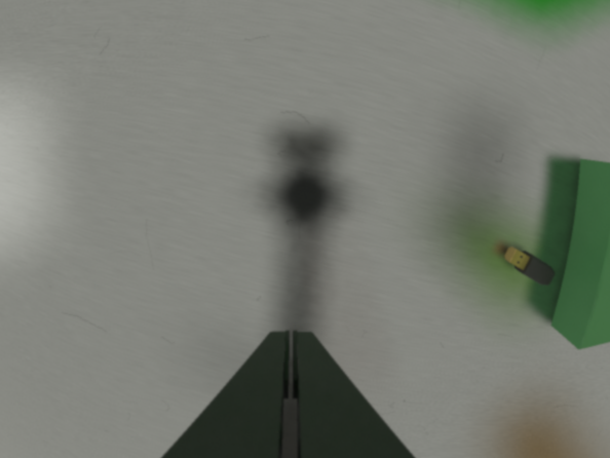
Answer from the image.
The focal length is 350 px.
I want to know the distance between the gripper fingertips and the block at 603,252. A rough figure will do. -> About 18 centimeters straight-line.
Question for the scene: gripper goes 4.2 centimeters ahead in its facing direction — is the plug at 530,266 still beyond it? -> Yes
Please say if the plug at 530,266 is on the left or right of the tool. -> Looks like right.
